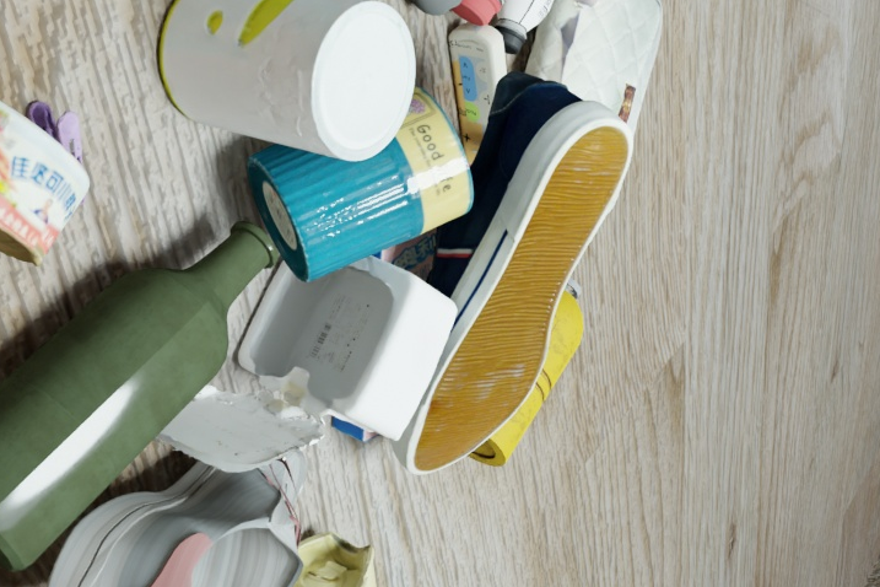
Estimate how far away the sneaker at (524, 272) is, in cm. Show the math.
Edge pixels: (565, 84), (413, 473)
Real size across the view ≈ 27.9 cm
Size in pixels = √((565 − 413)² + (473 − 84)²) = 418 px
Focal length ≈ 1130 px
Distance = focal length × real size / size in pixels = 1130 × 27.9 / 418 = 75.4 cm
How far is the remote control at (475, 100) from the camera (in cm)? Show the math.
Edge pixels: (458, 25), (474, 160)
Real size across the view ≈ 9.7 cm
Size in pixels = √((474 − 458)² + (160 − 25)²) = 136 px
Distance = focal length × real size / size in pixels = 1130 × 9.7 / 136 = 80.6 cm
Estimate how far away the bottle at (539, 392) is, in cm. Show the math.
Edge pixels: (579, 289), (479, 462)
Real size across the view ≈ 16.2 cm
Size in pixels = √((579 − 479)² + (462 − 289)²) = 200 px
Distance = focal length × real size / size in pixels = 1130 × 16.2 / 200 = 91.5 cm
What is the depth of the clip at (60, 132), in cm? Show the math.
Edge pixels: (26, 107), (82, 157)
Real size across the view ≈ 3.6 cm
Size in pixels = √((82 − 26)² + (157 − 107)²) = 75 px
Distance = focal length × real size / size in pixels = 1130 × 3.6 / 75 = 54.2 cm
